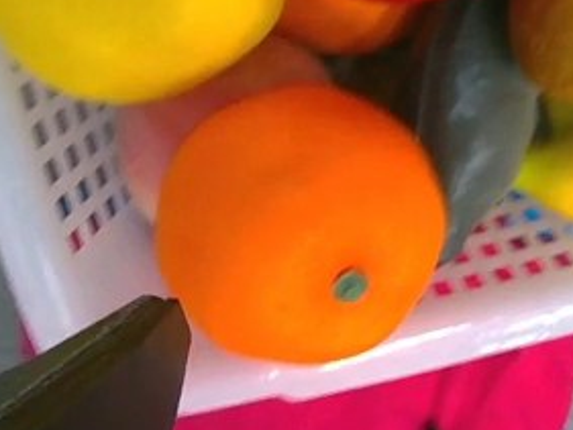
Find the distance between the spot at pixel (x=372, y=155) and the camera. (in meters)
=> About 0.195 m
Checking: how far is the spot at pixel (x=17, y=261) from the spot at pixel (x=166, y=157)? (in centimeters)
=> About 5.0 cm
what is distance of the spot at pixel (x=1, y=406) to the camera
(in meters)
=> About 0.097 m
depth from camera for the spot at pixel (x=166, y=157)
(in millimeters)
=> About 243 mm
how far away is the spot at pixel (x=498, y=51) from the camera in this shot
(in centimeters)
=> About 22.3 cm
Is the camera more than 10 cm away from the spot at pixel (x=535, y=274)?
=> Yep
